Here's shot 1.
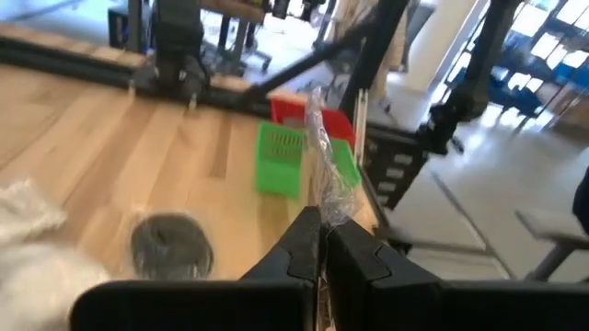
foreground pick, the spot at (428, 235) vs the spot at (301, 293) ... The spot at (301, 293).
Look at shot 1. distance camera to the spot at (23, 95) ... 45 cm.
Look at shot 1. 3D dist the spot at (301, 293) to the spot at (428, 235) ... 202 cm.
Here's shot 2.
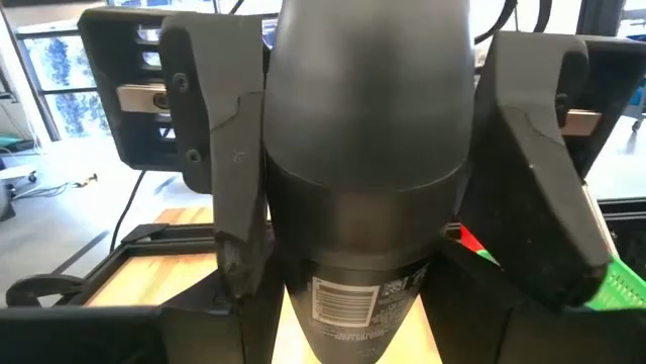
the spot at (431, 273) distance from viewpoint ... 9 cm.
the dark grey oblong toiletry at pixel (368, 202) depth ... 6 cm.
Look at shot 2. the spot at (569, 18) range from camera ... 45 cm.
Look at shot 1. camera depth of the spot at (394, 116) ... 324 cm.
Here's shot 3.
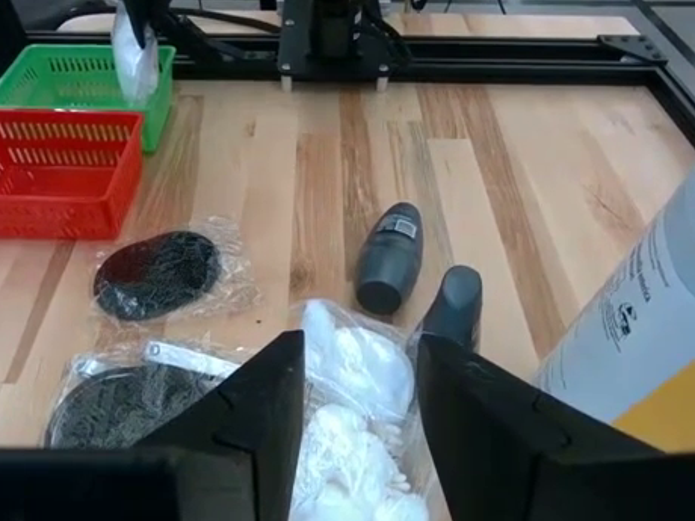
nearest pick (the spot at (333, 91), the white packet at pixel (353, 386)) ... The white packet at pixel (353, 386).
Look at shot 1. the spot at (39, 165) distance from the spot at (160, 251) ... 20 cm.
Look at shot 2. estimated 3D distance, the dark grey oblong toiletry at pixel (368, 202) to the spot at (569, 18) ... 57 cm.
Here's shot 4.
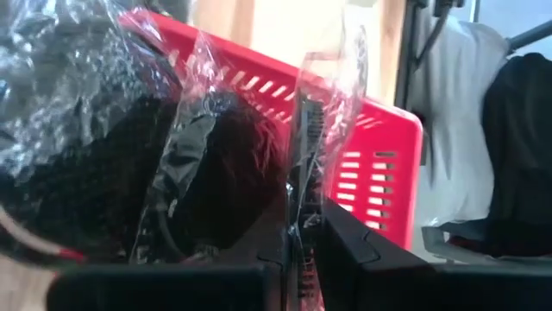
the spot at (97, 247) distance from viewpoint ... 10 cm.
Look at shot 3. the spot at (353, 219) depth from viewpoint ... 43 cm.
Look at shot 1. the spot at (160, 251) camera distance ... 30 cm.
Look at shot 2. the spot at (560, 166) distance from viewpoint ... 7 cm.
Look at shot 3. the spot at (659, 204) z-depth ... 46 cm.
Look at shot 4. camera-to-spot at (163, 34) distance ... 10 cm.
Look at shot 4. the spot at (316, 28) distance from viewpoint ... 20 cm.
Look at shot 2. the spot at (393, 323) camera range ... 9 cm.
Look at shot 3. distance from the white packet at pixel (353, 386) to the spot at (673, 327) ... 16 cm.
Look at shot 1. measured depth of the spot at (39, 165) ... 35 cm.
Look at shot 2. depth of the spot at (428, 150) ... 6 cm.
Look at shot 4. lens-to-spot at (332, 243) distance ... 8 cm.
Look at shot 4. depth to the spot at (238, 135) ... 12 cm.
